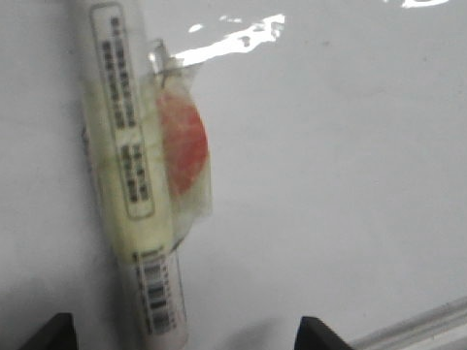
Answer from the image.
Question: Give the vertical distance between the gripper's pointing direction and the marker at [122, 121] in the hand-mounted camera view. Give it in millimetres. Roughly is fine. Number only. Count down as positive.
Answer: -56

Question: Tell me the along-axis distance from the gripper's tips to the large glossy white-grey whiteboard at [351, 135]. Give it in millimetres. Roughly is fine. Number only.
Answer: 35

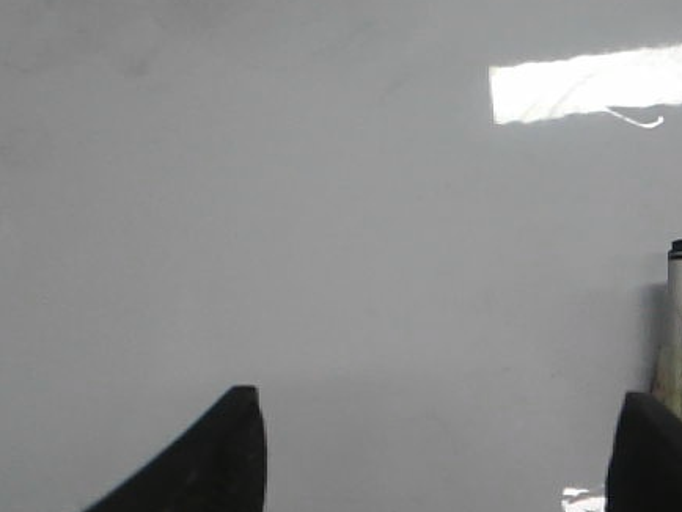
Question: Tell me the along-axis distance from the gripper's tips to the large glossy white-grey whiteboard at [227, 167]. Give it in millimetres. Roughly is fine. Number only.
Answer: 235

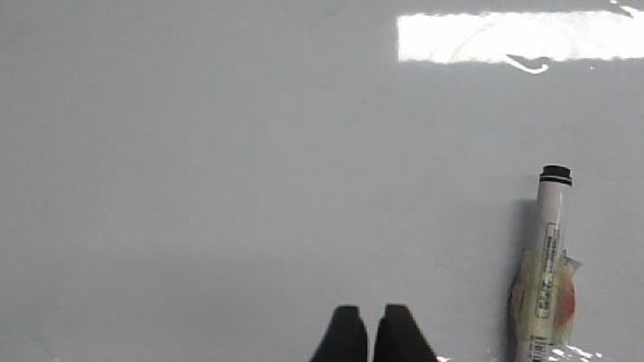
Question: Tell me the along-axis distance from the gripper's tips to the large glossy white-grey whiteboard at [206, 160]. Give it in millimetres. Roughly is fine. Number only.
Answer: 211

